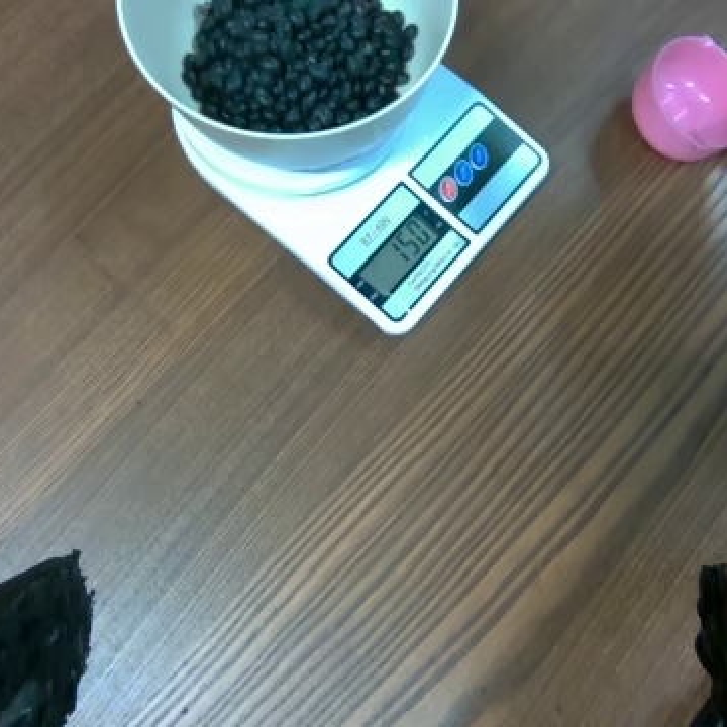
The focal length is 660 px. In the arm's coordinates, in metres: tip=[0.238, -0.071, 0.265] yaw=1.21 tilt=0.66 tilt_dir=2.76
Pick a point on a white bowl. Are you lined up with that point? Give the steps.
White bowl: pixel (148, 29)
Going straight down, the gripper lands at: (396, 524)
Error right in the image ≈ -0.131 m
Error up in the image ≈ 0.246 m
Image right, in the arm's axes = (cos(yaw), sin(yaw)) = (cos(1.21), sin(1.21)) = (0.353, 0.936)
Image up, in the arm's axes = (-sin(yaw), cos(yaw)) = (-0.936, 0.353)
Move = error right × image right + error up × image up = -0.131 × (0.353, 0.936) + 0.246 × (-0.936, 0.353) = (-0.276, -0.036) m
Goal = tip + move = (0.238, -0.071) + (-0.276, -0.036) = (-0.038, -0.107) m
Length of the move = √((-0.276)² + (-0.036)²) = 0.278 m
Lined up (within 0.02 m)? 0.278 ≥ 0.02, so no
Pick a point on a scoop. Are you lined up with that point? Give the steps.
Scoop: pixel (695, 104)
Going straight down, the gripper lands at: (396, 524)
Error right in the image ≈ 0.187 m
Error up in the image ≈ 0.265 m
Image right, in the arm's axes = (cos(yaw), sin(yaw)) = (cos(1.21), sin(1.21)) = (0.353, 0.936)
Image up, in the arm's axes = (-sin(yaw), cos(yaw)) = (-0.936, 0.353)
Move = error right × image right + error up × image up = 0.187 × (0.353, 0.936) + 0.265 × (-0.936, 0.353) = (-0.182, 0.269) m
Goal = tip + move = (0.238, -0.071) + (-0.182, 0.269) = (0.056, 0.198) m
Length of the move = √((-0.182)² + 0.269²) = 0.325 m
Lined up (within 0.02 m)? 0.325 ≥ 0.02, so no
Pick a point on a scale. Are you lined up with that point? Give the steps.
Scale: pixel (390, 219)
Going straight down, the gripper lands at: (396, 524)
Error right in the image ≈ -0.007 m
Error up in the image ≈ 0.175 m
Image right, in the arm's axes = (cos(yaw), sin(yaw)) = (cos(1.21), sin(1.21)) = (0.353, 0.936)
Image up, in the arm's axes = (-sin(yaw), cos(yaw)) = (-0.936, 0.353)
Move = error right × image right + error up × image up = -0.007 × (0.353, 0.936) + 0.175 × (-0.936, 0.353) = (-0.166, 0.055) m
Goal = tip + move = (0.238, -0.071) + (-0.166, 0.055) = (0.072, -0.016) m
Length of the move = √((-0.166)² + 0.055²) = 0.175 m
Lined up (within 0.02 m)? 0.175 ≥ 0.02, so no
